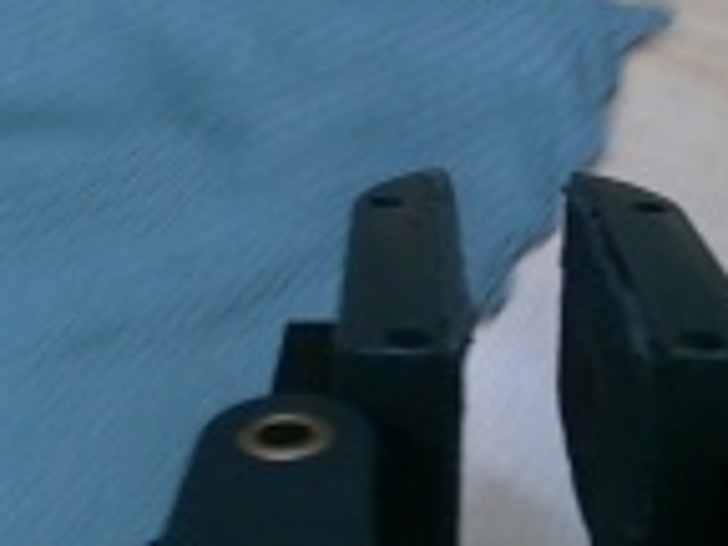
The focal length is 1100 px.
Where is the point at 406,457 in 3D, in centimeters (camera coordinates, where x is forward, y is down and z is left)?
(7.8, 1.3, -0.3)

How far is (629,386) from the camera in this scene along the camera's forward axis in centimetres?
8.0

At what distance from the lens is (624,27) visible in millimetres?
162

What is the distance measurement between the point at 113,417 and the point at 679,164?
0.083 m

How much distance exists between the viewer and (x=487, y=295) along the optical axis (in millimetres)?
143

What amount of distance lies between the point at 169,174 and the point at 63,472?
43 millimetres

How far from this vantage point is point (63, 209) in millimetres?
152

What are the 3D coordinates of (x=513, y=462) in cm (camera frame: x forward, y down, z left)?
(13.2, 2.3, -1.8)

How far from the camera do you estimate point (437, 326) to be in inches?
3.13

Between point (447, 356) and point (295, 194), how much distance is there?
78 mm

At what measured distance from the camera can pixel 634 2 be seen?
0.165 metres

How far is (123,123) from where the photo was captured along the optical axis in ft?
0.521

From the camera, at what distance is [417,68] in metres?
0.161

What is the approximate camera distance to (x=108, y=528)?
0.131m

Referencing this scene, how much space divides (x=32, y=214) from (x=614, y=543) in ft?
0.323

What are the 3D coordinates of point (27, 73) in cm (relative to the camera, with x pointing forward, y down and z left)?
(16.4, -3.0, 5.0)
